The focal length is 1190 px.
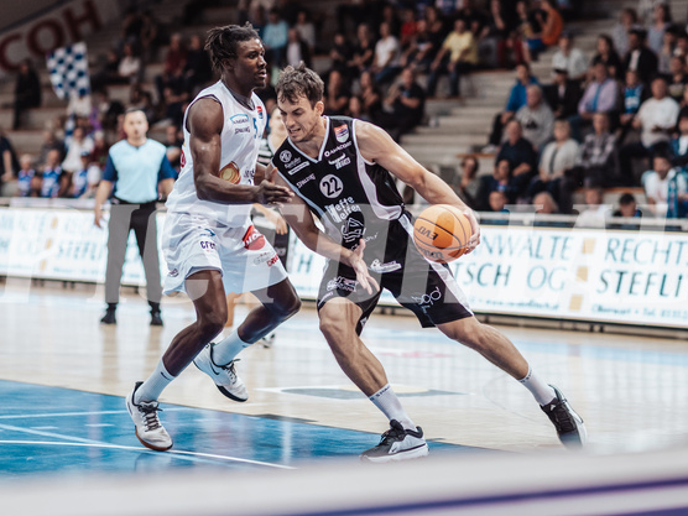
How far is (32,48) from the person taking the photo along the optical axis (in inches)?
1218

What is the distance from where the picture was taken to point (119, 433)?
6.70m

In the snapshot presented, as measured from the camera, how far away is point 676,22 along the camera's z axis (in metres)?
18.8

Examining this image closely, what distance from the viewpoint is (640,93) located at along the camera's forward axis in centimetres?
1649

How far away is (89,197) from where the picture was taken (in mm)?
20440

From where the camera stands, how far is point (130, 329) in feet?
42.2

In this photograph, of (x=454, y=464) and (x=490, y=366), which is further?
(x=490, y=366)

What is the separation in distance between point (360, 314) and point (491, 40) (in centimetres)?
1512

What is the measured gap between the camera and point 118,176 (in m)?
12.9

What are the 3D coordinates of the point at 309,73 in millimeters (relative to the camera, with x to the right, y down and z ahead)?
(-167, -903, 5811)

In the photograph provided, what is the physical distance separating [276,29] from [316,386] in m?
14.8

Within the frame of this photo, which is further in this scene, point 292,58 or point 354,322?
point 292,58

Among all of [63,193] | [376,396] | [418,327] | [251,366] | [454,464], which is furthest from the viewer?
[63,193]

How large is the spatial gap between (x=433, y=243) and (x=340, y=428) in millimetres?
1635

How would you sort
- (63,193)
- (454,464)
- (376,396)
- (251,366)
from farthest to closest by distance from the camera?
(63,193) > (251,366) > (376,396) > (454,464)

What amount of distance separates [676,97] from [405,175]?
1154cm

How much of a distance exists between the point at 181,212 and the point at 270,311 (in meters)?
0.75

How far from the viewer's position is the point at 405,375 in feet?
31.9

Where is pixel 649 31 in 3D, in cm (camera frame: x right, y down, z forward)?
(450, -334, 1747)

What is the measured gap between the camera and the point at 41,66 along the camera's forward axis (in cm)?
3059

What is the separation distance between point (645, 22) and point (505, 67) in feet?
9.57

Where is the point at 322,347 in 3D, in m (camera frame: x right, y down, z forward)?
(-0.21, 0.88, 11.76)

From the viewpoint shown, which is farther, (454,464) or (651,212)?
(651,212)
